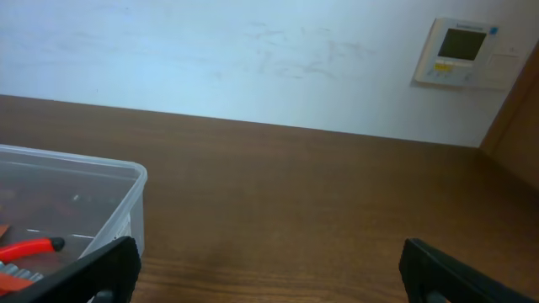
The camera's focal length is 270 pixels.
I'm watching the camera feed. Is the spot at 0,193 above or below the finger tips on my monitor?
above
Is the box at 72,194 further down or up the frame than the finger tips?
up
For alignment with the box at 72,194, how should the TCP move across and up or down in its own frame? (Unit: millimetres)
left: 195, down: 80
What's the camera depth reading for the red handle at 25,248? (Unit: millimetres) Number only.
260
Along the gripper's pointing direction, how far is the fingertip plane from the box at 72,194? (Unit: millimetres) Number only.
154
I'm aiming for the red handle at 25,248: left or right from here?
left
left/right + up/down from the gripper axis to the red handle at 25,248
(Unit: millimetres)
left: 232, down: 122
